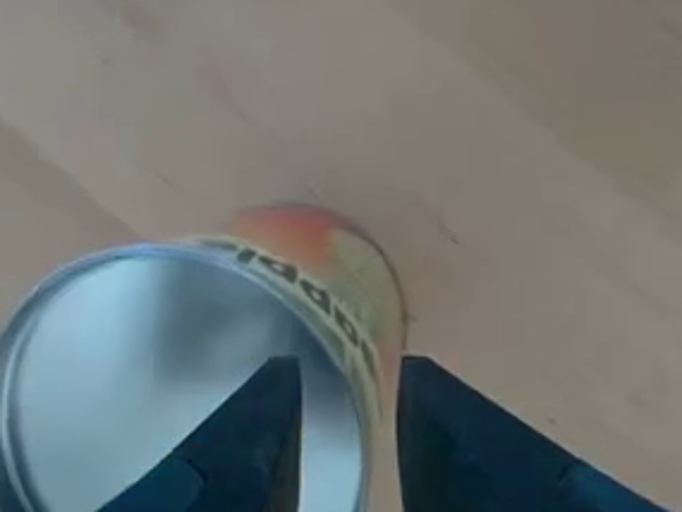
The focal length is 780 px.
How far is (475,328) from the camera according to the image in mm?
214

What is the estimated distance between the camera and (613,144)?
20.2 centimetres

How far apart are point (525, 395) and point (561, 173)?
0.198ft

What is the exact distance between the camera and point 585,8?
0.199m

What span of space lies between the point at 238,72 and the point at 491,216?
0.259 ft

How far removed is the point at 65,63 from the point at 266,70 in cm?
6.0

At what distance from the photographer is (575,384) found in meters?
0.212

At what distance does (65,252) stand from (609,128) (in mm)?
156

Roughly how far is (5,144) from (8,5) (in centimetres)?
4.1

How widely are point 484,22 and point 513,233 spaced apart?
0.055m

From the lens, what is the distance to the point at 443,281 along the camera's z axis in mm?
213

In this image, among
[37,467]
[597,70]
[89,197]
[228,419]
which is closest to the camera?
[228,419]

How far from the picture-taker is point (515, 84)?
0.667ft

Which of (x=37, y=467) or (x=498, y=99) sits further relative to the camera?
(x=498, y=99)

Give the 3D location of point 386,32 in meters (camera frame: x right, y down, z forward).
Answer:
(0.012, -0.059, 0.206)

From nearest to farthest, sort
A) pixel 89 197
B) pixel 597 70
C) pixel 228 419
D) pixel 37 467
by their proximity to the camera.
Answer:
pixel 228 419 < pixel 37 467 < pixel 597 70 < pixel 89 197

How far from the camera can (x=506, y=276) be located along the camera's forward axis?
0.211m

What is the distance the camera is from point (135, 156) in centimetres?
22.0

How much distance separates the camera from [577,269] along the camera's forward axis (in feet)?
0.682

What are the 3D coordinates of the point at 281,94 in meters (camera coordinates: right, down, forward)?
(-0.017, -0.044, 0.212)

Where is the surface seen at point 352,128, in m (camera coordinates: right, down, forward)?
(0.003, -0.035, 0.210)

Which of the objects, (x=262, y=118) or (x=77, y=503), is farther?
(x=262, y=118)
